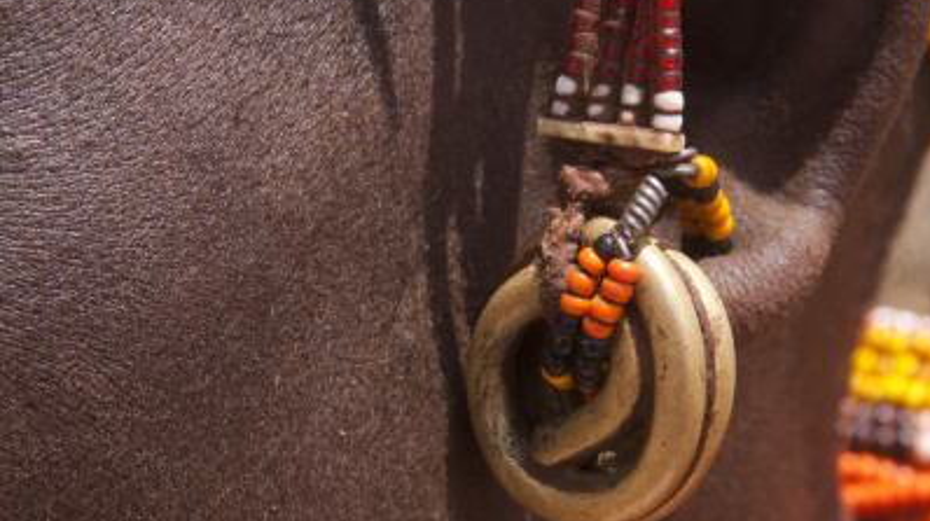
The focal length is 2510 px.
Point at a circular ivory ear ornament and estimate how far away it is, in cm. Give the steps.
Location: (627, 410)
Opposite edges: (498, 477), (725, 314)
Span in the image = sqrt((725 - 498)^2 + (477 - 314)^2) = 279 px
True span ≈ 2.7 cm
Distance = focal length * true span / span in the image = 2510 * 2.7 / 279 = 24.3 cm
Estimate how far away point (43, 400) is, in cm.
22.8
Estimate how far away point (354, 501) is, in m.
0.247
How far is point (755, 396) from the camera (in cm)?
29.4
